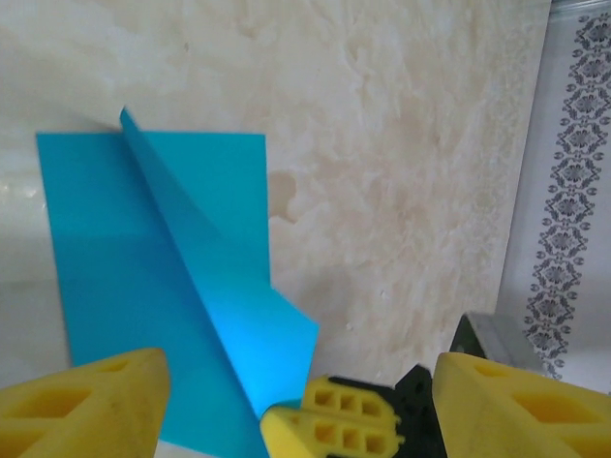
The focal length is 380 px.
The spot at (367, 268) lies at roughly 288 millimeters from the camera.
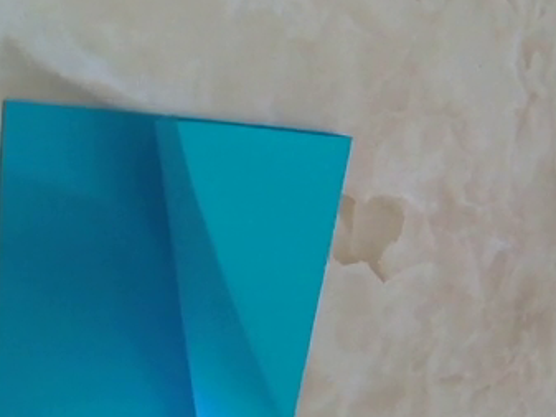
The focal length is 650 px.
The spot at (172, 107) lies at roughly 150 millimeters from the camera.
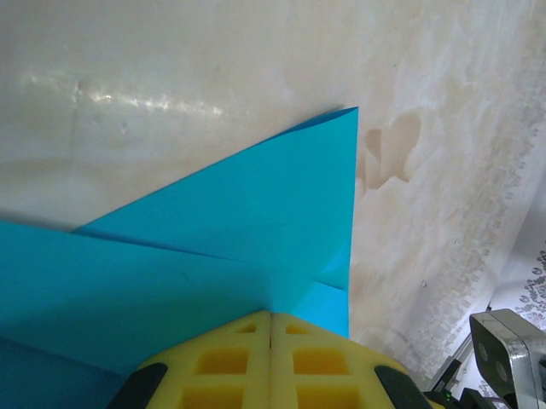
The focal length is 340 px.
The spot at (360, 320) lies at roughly 150 millimeters from the camera.
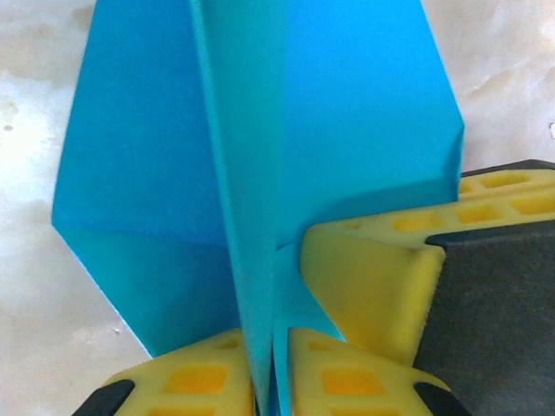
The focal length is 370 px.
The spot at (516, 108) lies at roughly 143 millimeters from the camera.
